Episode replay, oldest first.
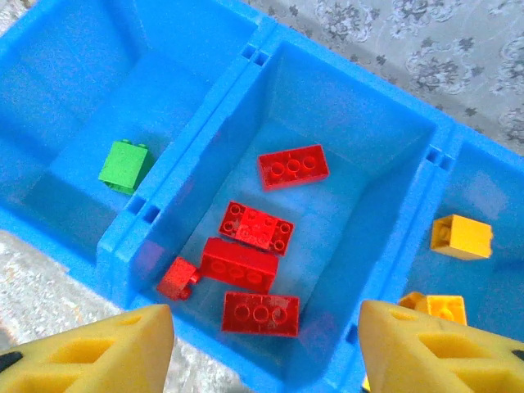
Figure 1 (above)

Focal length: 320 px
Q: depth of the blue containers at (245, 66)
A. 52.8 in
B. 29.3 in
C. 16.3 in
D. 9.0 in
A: D. 9.0 in
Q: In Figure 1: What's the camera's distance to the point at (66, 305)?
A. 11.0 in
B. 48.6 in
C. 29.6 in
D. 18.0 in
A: A. 11.0 in
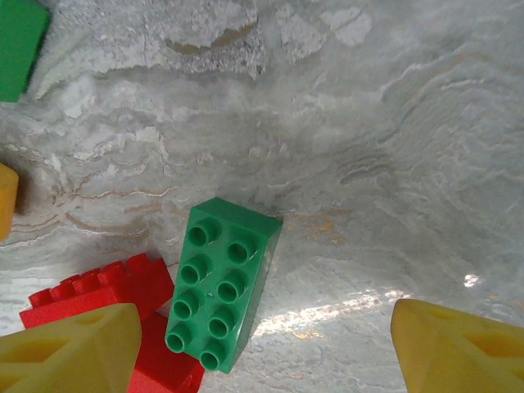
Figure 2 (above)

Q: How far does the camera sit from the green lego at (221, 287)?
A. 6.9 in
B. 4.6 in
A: B. 4.6 in
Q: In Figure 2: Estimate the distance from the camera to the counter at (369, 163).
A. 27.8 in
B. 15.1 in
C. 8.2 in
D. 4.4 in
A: D. 4.4 in
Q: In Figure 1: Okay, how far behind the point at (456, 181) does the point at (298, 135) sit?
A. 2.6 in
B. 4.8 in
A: A. 2.6 in
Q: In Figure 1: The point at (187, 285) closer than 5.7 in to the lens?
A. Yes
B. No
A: B. No
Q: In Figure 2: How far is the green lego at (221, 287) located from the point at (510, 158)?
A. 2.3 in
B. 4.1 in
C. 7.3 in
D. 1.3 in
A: B. 4.1 in
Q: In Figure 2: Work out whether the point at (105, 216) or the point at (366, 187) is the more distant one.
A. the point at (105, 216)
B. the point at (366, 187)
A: A. the point at (105, 216)
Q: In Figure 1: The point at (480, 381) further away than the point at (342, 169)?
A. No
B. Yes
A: A. No
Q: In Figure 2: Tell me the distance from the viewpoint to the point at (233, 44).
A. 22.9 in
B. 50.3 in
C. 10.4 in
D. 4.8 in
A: D. 4.8 in
